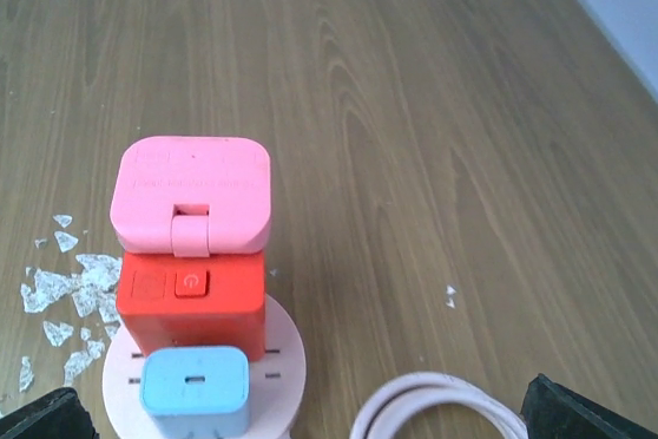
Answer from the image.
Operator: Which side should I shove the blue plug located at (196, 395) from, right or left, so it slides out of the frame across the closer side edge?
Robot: right
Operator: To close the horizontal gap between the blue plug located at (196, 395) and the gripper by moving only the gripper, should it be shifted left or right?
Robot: left
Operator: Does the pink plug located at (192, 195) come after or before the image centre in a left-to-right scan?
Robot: before
